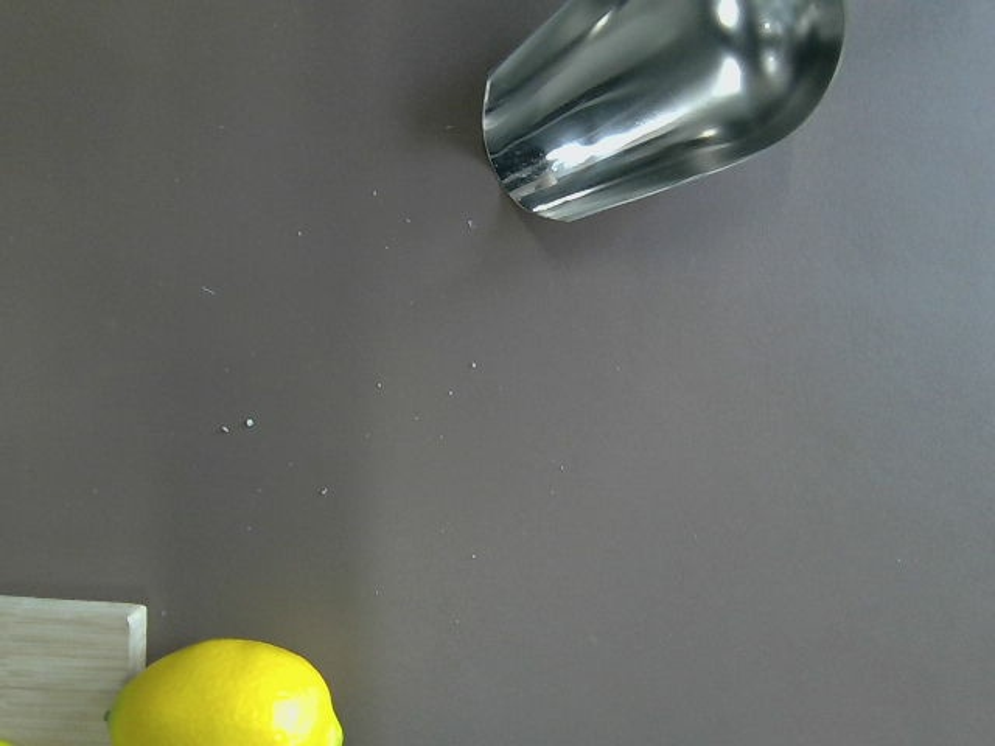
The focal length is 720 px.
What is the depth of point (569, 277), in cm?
32.7
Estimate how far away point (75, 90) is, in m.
0.313
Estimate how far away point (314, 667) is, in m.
0.331
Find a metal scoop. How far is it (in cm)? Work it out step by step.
Location: (659, 94)
Endpoints: (482, 111), (812, 111)
Size in the image = 812 − 482 = 330 px
True size ≈ 13.5 cm
Distance from the camera = focal length × true size ÷ size in the image = 720 × 13.5 ÷ 330 = 29.5 cm
